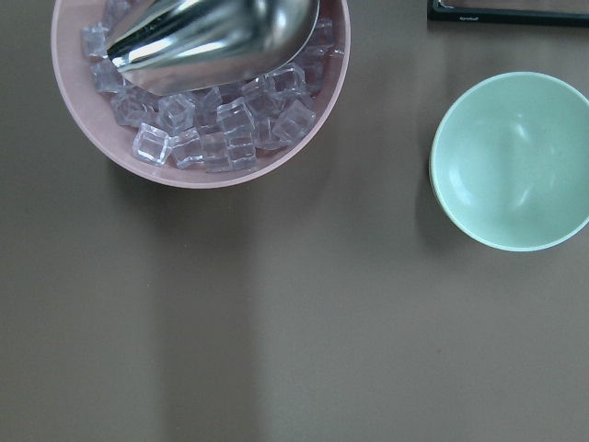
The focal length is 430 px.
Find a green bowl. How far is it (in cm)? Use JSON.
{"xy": [510, 156], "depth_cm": 36.1}
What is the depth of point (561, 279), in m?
0.371
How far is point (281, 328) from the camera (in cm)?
37.7
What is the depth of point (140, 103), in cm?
32.1
